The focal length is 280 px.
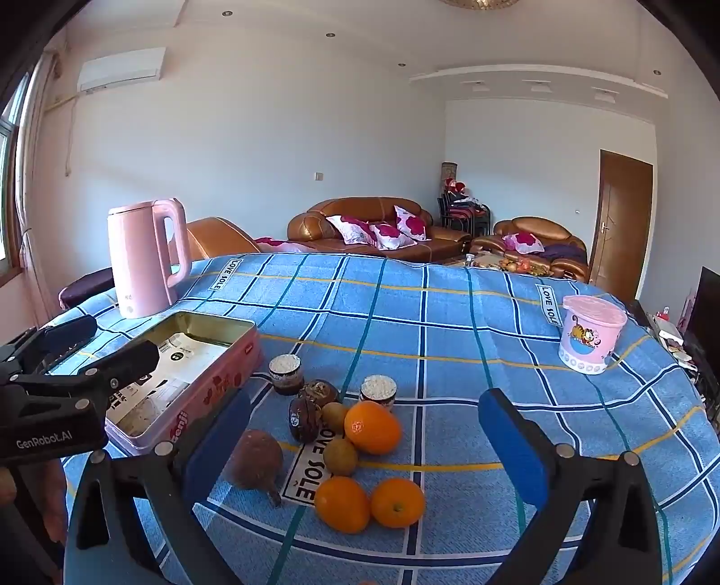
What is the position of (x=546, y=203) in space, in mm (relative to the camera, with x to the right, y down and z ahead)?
(2641, -1534, 3132)

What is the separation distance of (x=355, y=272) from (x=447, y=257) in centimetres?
275.7

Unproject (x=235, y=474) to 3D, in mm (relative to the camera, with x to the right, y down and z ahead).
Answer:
(-86, 111, 147)

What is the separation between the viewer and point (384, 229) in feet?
8.918

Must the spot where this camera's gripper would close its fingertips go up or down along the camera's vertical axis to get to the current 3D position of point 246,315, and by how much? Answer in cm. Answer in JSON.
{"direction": "up", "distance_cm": 2.8}

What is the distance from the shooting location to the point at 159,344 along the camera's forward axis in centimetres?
30.1

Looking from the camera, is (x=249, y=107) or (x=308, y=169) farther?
(x=308, y=169)

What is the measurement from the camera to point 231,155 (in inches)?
78.21

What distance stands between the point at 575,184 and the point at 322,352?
4.273 meters

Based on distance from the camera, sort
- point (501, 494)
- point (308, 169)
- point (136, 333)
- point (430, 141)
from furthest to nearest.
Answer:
point (430, 141)
point (308, 169)
point (136, 333)
point (501, 494)

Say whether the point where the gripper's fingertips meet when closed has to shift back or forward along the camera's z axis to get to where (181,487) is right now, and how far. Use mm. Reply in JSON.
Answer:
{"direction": "back", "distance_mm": 80}

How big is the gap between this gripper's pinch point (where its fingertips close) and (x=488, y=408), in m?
0.058

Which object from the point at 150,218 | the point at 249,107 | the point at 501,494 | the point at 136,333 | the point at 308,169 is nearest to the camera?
the point at 501,494

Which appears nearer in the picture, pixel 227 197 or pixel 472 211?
pixel 227 197

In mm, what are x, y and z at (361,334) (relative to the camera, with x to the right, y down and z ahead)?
(-3, 33, 375)

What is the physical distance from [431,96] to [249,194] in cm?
338.8

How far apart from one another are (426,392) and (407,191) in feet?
12.681

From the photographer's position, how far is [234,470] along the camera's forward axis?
0.148 m

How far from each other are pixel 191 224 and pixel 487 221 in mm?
3875

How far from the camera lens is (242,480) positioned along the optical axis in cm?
14.6

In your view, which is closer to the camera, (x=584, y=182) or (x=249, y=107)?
(x=249, y=107)

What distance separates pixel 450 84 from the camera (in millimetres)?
2945

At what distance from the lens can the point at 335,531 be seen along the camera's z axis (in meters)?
0.138

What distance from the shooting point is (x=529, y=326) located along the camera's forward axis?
38.5cm

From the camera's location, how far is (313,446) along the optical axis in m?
0.208

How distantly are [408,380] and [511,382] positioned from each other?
12.1cm

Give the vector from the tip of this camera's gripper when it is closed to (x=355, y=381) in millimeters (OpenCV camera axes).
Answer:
(-9, 40, 161)
